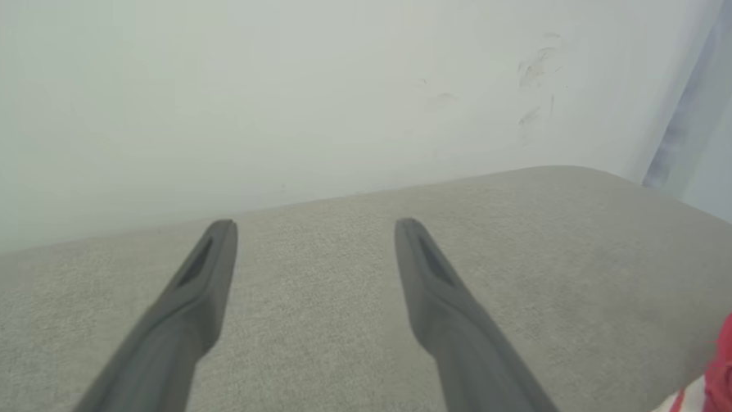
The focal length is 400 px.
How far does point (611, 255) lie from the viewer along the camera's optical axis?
0.377m

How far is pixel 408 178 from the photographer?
2.257ft

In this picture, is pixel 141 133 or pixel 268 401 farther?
pixel 141 133

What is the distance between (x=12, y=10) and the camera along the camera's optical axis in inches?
14.12

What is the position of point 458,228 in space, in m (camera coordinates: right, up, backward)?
(0.088, -0.021, -0.397)

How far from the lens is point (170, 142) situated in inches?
19.06

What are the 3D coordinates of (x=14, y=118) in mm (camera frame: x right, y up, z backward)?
(-382, 96, -396)

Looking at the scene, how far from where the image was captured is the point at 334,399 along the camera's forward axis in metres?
0.216

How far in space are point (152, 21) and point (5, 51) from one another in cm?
15.0

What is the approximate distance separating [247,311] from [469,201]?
28.0 cm

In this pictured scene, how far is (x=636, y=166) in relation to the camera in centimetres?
97.9

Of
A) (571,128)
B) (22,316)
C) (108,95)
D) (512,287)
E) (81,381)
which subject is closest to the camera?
(81,381)

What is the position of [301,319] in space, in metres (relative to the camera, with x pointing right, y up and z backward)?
(-0.043, -0.075, -0.266)

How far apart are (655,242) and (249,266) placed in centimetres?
38.5

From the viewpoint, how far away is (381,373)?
23.5 centimetres

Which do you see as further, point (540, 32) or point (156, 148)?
point (540, 32)

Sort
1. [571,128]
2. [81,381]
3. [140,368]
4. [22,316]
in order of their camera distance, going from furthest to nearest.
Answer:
1. [571,128]
2. [22,316]
3. [81,381]
4. [140,368]

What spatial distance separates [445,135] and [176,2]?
0.440 meters

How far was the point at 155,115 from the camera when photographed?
1.521 feet

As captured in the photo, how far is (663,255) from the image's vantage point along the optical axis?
391 millimetres

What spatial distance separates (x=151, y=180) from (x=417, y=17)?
424 mm

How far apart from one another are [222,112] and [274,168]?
0.107 meters

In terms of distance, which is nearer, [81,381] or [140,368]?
[140,368]
